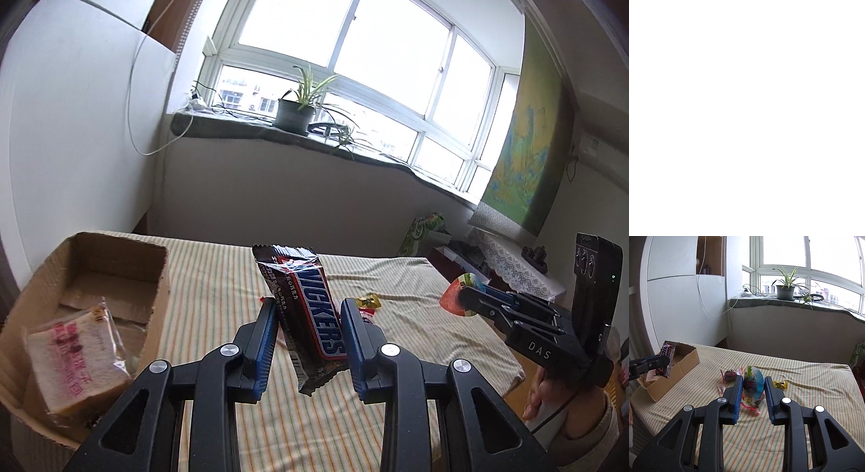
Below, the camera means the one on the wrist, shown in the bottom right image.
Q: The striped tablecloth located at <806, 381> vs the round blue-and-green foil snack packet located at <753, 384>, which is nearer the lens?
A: the round blue-and-green foil snack packet
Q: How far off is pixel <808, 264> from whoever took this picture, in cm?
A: 91.6 cm
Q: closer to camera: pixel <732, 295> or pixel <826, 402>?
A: pixel <826, 402>
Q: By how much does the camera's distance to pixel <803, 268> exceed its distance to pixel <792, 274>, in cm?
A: 36.5 cm
